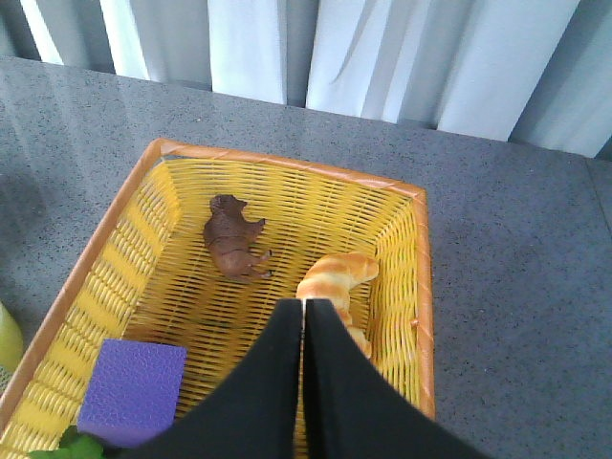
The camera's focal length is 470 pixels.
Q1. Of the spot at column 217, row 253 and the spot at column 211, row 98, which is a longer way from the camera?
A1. spot at column 211, row 98

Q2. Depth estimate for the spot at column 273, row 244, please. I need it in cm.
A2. 48.7

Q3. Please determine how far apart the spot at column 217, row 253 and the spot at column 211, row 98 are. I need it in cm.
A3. 27.5

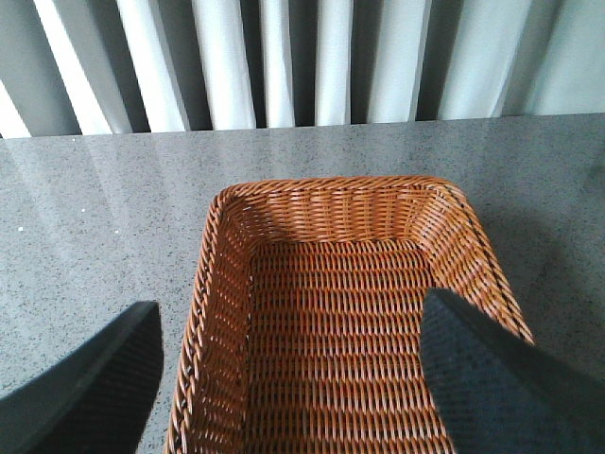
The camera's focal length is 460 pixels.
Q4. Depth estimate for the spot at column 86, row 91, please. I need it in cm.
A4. 61.6

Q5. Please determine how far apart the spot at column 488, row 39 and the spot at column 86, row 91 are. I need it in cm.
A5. 52.9

